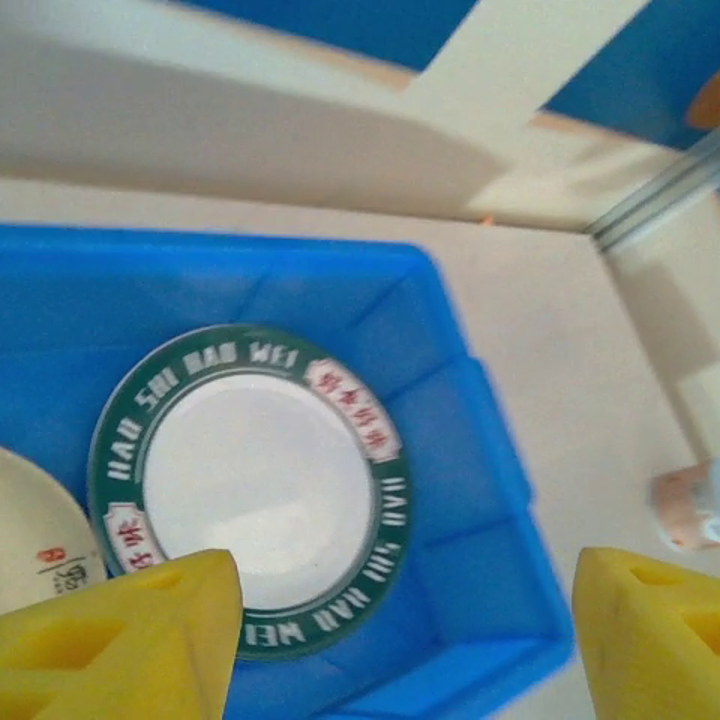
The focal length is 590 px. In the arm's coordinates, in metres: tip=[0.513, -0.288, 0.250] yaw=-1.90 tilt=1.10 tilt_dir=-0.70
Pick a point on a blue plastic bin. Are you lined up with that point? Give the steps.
Blue plastic bin: at (33, 315)
Where the gripper would land if lowered straight down: (116, 657)
Offset right in the image ≈ -0.070 m
Offset up in the image ≈ 0.137 m
Image right, in the arm's axes = (cos(yaw), sin(yaw)) = (cos(-1.90), sin(-1.90)) = (-0.323, -0.946)
Image up, in the arm's axes = (-sin(yaw), cos(yaw)) = (0.946, -0.323)
Move = offset right × image right + offset up × image up = -0.070 × (-0.323, -0.946) + 0.137 × (0.946, -0.323) = (0.152, 0.022) m
New position = tip + move = (0.513, -0.288) + (0.152, 0.022) = (0.665, -0.266) m
Length of the move = √(0.152² + 0.022²) = 0.154 m
Lined up (within 0.02 m)? 0.154 ≥ 0.02, so no
